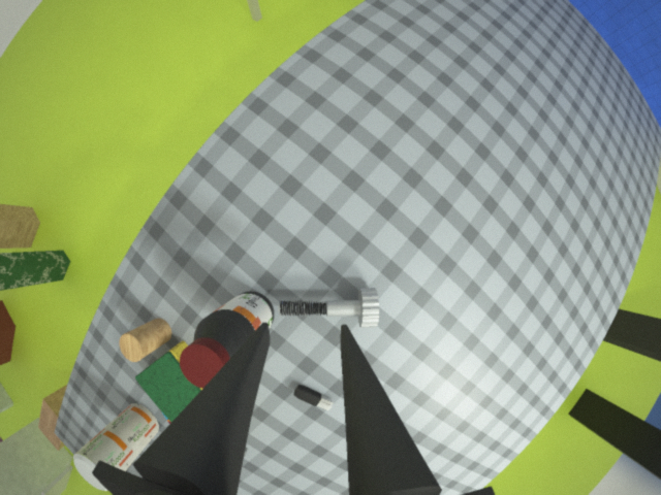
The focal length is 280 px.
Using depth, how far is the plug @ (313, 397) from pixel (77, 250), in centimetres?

It's about 171.1 cm.

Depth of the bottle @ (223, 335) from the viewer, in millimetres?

Around 167 mm.

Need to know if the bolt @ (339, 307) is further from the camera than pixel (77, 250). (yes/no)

no

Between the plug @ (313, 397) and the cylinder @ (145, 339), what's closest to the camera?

The cylinder is closer.

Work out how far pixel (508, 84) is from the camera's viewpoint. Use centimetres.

Approximately 28.4 cm.

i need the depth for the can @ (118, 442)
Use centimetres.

Looks like 19.5 cm.

